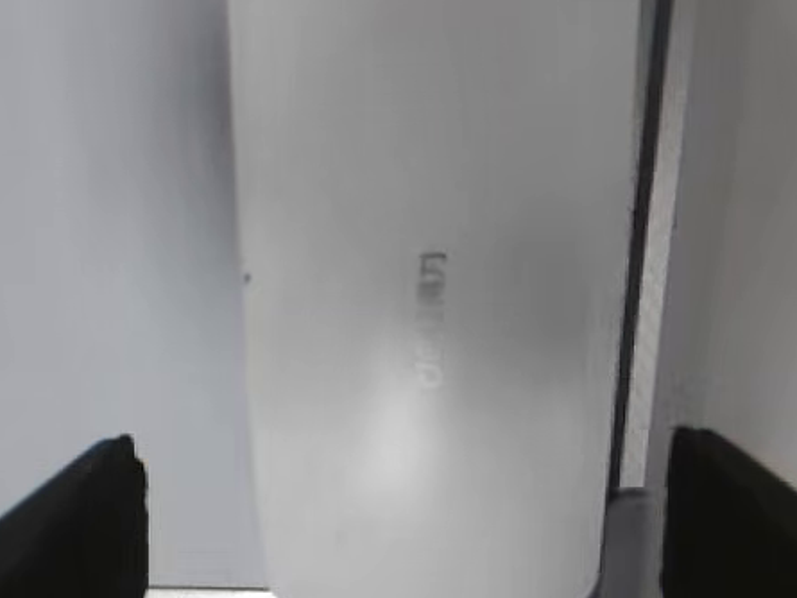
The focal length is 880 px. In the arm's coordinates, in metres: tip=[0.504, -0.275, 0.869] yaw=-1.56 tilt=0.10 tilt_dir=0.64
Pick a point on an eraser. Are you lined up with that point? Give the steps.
Eraser: at (436, 256)
Where the gripper would land: (410, 386)
Offset right in the picture ≈ 0.004 m
Offset up in the picture ≈ 0.023 m
Picture right, in the arm's axes = (cos(yaw), sin(yaw)) = (cos(-1.56), sin(-1.56)) = (0.011, -1.000)
Picture up, in the arm's axes = (-sin(yaw), cos(yaw)) = (1.000, 0.011)
Move = offset right × picture right + offset up × picture up = 0.004 × (0.011, -1.000) + 0.023 × (1.000, 0.011) = (0.023, -0.004) m
Goal = tip + move = (0.504, -0.275) + (0.023, -0.004) = (0.527, -0.279) m
Length of the move = √(0.023² + (-0.004)²) = 0.023 m
Lined up (within 0.02 m)? 0.023 ≥ 0.02, so no
